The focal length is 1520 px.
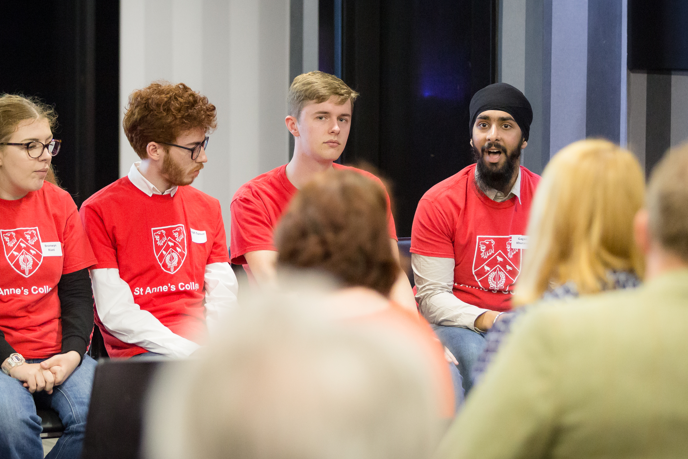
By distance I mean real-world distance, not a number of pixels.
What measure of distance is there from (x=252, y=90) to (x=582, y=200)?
6.97 m

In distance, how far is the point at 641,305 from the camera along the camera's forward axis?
75.7 inches

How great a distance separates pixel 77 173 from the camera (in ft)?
28.2

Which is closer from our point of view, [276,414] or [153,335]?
[276,414]

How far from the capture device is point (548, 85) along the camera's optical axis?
6901 millimetres

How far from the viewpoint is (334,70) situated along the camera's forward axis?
8.68 metres

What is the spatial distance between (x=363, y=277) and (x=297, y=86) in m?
3.15

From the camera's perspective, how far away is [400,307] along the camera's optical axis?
2.57m

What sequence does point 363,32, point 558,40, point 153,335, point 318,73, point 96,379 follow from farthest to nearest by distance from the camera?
point 363,32 > point 558,40 > point 318,73 > point 153,335 > point 96,379

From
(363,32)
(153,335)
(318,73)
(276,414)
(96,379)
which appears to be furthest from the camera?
(363,32)

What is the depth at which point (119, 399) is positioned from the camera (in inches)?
113

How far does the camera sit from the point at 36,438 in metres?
4.08

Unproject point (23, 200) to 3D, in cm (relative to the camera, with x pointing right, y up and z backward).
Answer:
(-99, 9, -471)

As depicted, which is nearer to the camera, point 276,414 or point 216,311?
point 276,414

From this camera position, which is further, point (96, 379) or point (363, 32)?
point (363, 32)

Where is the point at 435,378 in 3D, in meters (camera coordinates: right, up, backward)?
(0.09, -0.14, -1.47)

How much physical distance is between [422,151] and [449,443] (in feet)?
20.7

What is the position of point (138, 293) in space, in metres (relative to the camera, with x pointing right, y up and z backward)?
(-0.66, -0.20, -4.86)

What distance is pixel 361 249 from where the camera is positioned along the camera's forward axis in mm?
2489

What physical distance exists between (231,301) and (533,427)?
330 centimetres

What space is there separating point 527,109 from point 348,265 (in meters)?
3.47

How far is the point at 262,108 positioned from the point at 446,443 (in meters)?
7.50

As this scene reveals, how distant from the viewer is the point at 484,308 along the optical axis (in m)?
5.35
